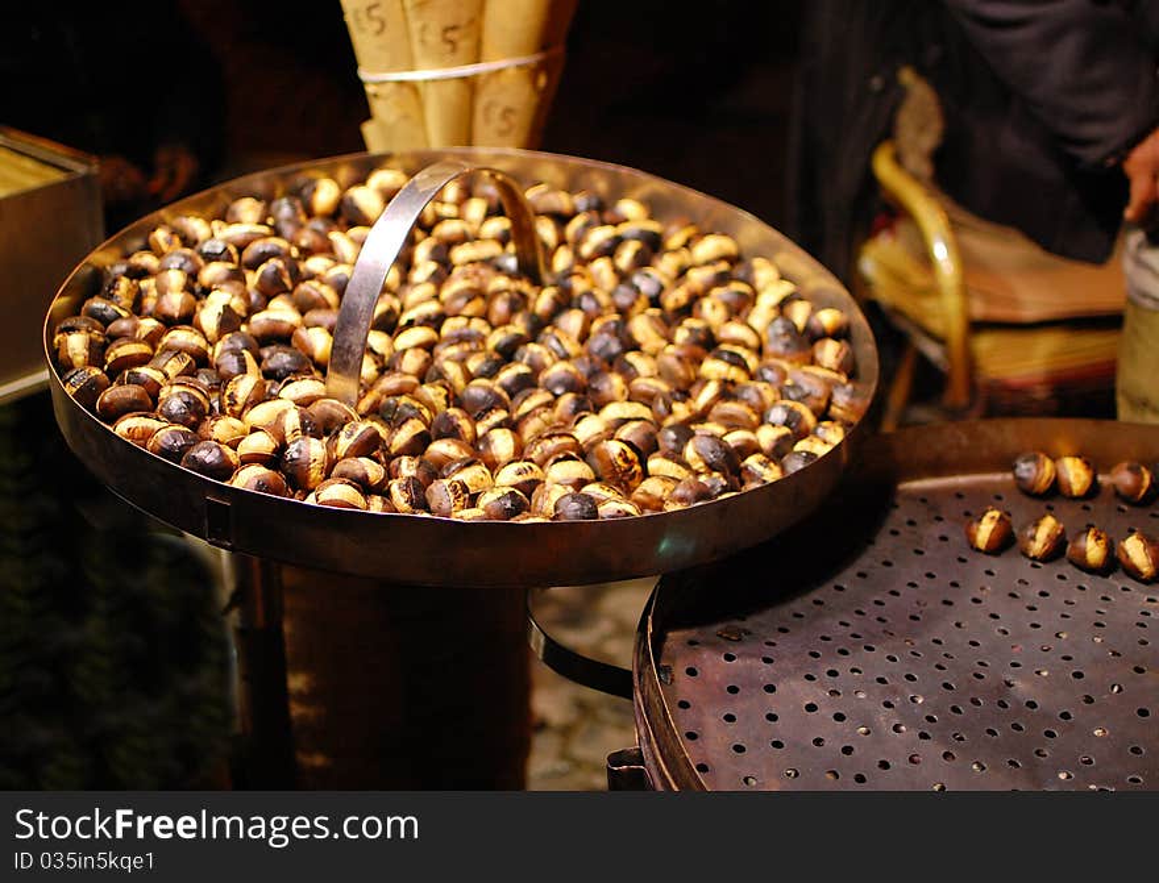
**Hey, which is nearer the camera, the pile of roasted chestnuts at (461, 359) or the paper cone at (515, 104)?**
the pile of roasted chestnuts

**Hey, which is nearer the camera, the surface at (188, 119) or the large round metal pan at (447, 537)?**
the large round metal pan at (447, 537)

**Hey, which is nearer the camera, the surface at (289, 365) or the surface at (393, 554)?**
the surface at (393, 554)

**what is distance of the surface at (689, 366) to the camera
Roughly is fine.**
119 cm

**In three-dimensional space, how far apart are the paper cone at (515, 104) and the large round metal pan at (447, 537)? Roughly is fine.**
49 cm

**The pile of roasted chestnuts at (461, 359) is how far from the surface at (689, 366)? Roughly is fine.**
15 cm

